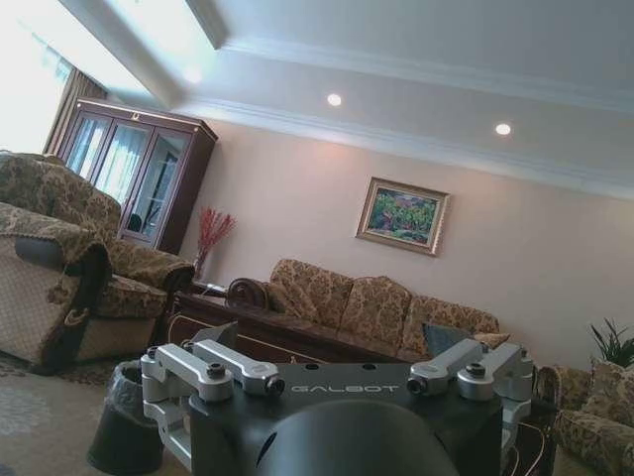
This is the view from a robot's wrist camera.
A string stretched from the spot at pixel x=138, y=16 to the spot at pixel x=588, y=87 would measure 3.53 metres.
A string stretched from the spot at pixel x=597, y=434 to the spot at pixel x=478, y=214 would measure 2.23 metres.
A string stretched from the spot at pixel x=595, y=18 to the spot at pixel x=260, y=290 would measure 2.70 metres.
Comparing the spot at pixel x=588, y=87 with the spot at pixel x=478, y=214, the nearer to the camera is the spot at pixel x=588, y=87.
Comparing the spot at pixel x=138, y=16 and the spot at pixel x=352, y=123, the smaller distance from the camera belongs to the spot at pixel x=138, y=16.
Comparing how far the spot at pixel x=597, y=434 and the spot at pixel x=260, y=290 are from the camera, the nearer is the spot at pixel x=597, y=434.
